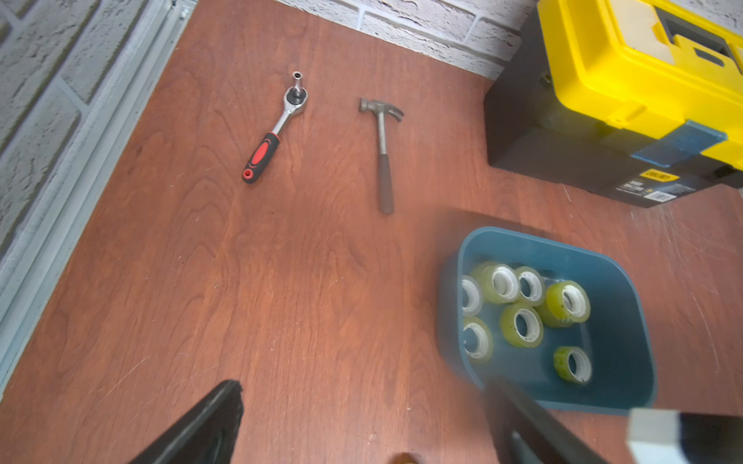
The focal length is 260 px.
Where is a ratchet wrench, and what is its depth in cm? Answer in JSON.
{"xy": [295, 97], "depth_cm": 35.3}
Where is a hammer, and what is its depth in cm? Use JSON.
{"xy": [377, 107], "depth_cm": 38.2}
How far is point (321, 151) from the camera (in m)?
0.35
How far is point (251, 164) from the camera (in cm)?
30.4
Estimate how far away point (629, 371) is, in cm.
30.3
